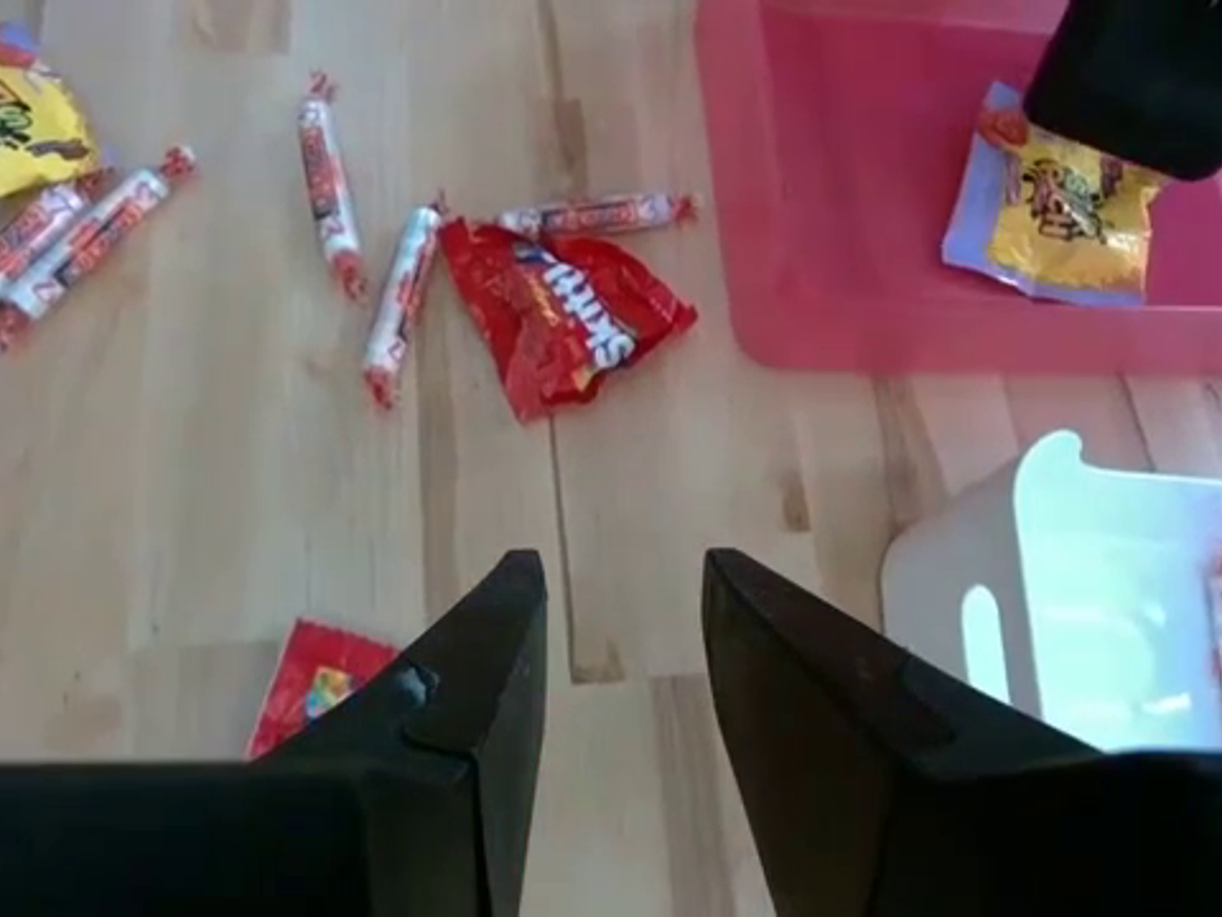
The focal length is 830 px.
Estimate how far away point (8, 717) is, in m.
0.231
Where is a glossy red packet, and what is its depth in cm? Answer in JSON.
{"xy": [574, 309], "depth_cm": 27.5}
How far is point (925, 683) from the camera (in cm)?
7.1
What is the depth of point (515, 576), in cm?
9.9
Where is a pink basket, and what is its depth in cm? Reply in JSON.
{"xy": [843, 80], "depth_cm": 34.9}
